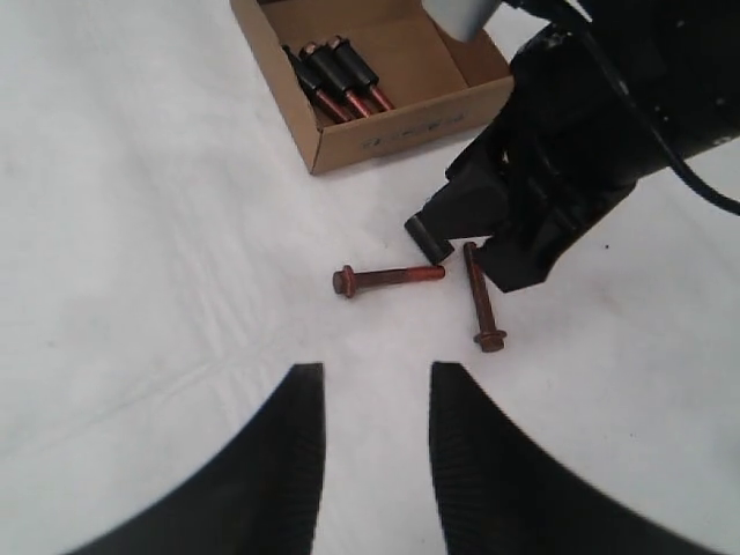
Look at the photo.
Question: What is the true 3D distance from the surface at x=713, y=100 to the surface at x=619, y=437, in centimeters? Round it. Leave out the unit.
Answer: 25

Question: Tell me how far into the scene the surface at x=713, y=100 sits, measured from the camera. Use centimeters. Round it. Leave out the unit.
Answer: 17

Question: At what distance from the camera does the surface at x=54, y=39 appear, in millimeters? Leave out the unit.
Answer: 371

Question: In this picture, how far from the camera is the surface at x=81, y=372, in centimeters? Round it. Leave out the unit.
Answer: 31

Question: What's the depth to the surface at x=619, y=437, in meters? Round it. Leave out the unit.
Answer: 0.36

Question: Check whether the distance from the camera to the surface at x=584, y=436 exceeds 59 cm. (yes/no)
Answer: No.

